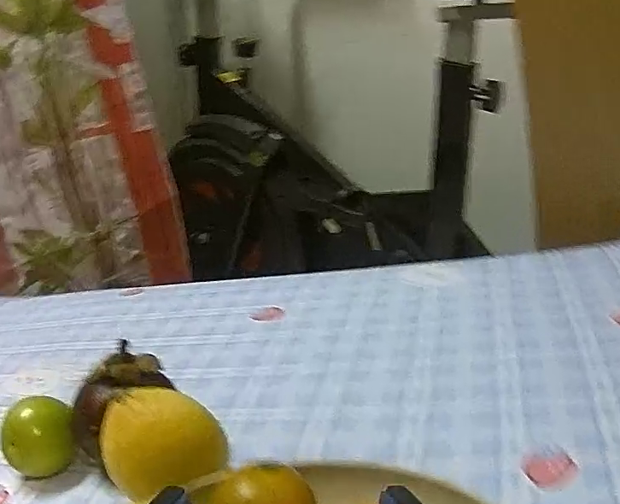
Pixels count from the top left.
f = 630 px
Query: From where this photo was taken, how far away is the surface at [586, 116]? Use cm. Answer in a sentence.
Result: In camera coordinates, the surface at [586, 116] has a depth of 55.1 centimeters.
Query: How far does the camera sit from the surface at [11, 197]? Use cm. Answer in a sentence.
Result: The picture puts the surface at [11, 197] at a depth of 104.1 centimeters.
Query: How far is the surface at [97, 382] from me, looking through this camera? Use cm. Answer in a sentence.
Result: The picture puts the surface at [97, 382] at a depth of 30.0 centimeters.
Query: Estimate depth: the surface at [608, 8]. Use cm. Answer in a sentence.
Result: The camera sees the surface at [608, 8] at a depth of 50.3 centimeters.
